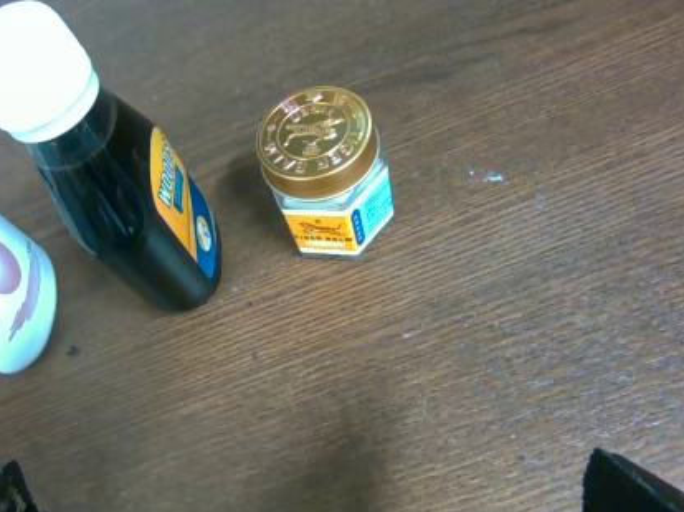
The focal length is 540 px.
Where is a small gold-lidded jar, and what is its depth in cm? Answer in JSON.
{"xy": [319, 151], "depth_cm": 16.7}
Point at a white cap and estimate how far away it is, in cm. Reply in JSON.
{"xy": [22, 71], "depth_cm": 12.7}
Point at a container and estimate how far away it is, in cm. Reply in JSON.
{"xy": [129, 199], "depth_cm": 16.1}
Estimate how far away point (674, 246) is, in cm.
17.7
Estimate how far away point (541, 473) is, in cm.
15.8
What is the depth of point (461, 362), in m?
0.179
